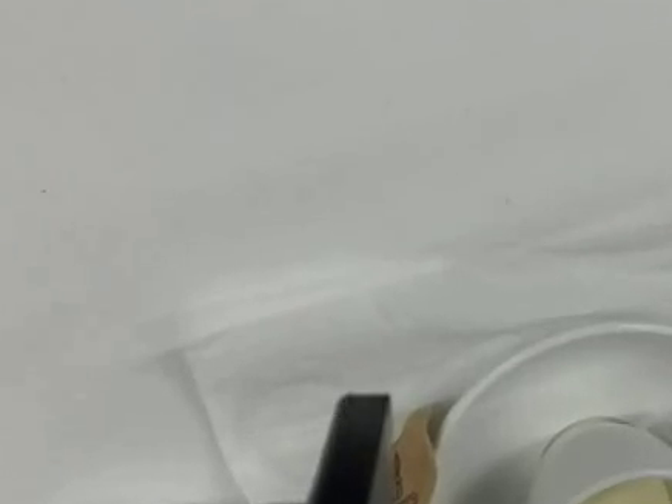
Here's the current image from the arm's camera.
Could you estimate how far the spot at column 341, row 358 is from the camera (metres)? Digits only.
0.352
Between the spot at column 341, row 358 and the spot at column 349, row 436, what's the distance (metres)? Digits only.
0.211
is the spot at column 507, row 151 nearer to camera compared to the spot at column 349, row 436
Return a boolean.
False
